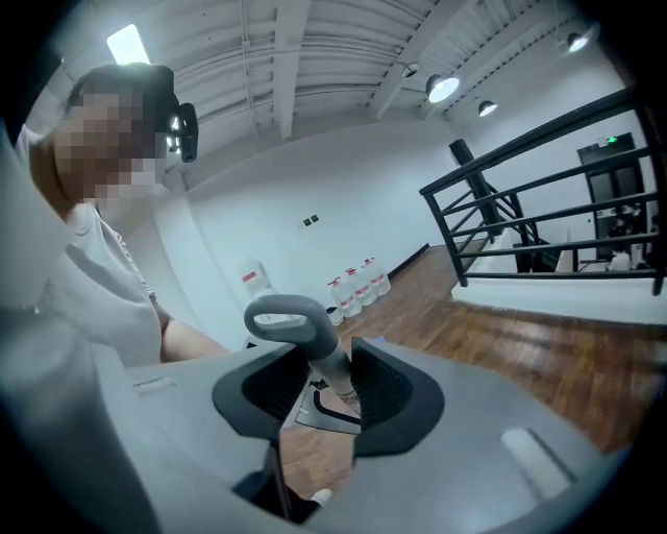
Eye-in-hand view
(1) What distance is the spot at pixel column 331, row 269 from the camera at?
(A) 2.13 m (B) 3.54 m
Solution: (A) 2.13 m
(2) Could you check if the spot at pixel column 409, row 141 is closer to the camera than 1 m?
(A) Yes (B) No
Solution: (B) No
(3) For the spot at pixel column 462, row 153 and the spot at pixel column 362, row 187, which is farther from the camera?
(A) the spot at pixel column 362, row 187 (B) the spot at pixel column 462, row 153
Solution: (A) the spot at pixel column 362, row 187
(4) The spot at pixel column 239, row 264 vs the spot at pixel column 300, row 166: is the first one farther from the camera?
(A) No (B) Yes
Solution: (A) No
(5) Tell me if the spot at pixel column 406, row 158 is nearer to the camera than 1 m.
(A) No (B) Yes
Solution: (A) No
(6) Report the point-to-point distance between the spot at pixel column 406, row 158 and the spot at pixel column 409, row 141.
(A) 0.50 m (B) 0.26 m
Solution: (A) 0.50 m
